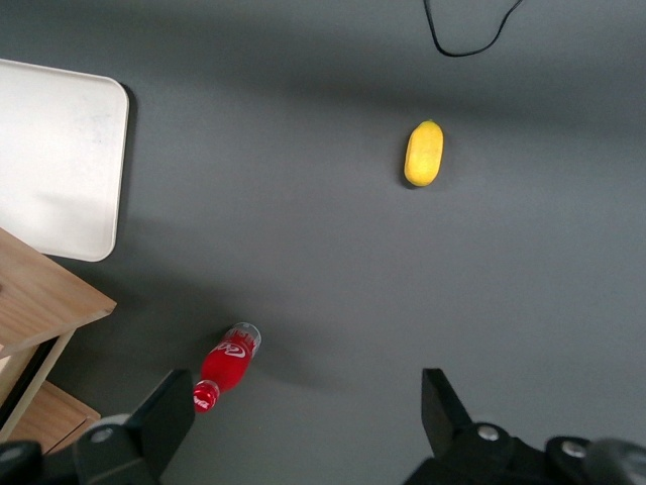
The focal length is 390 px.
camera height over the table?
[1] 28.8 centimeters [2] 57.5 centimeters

2

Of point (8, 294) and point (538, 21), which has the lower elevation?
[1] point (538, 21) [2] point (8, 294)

1

